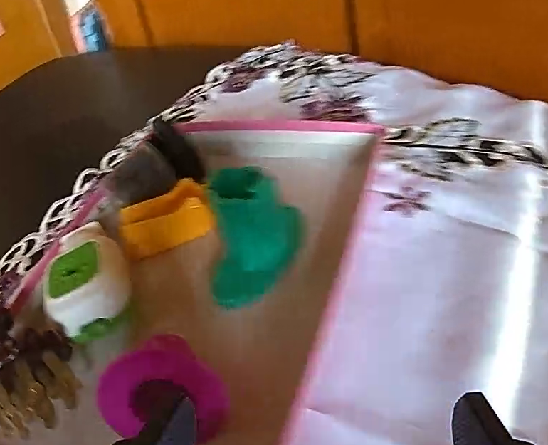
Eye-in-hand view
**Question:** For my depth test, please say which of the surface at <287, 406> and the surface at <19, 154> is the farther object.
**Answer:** The surface at <19, 154> is further away.

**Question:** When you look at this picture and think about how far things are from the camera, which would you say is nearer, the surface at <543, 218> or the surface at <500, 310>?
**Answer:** The surface at <500, 310> is closer.

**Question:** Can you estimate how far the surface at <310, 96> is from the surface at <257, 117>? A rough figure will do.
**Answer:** They're about 0.06 metres apart.

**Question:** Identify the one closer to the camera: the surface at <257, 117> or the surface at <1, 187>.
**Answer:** It's the surface at <257, 117>.

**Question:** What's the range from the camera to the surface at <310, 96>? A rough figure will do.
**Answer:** It's about 0.39 metres away.

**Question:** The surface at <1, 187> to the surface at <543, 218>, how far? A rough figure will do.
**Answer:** 0.53 metres

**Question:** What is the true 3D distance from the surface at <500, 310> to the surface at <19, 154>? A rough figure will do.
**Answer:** 0.55 metres or so.

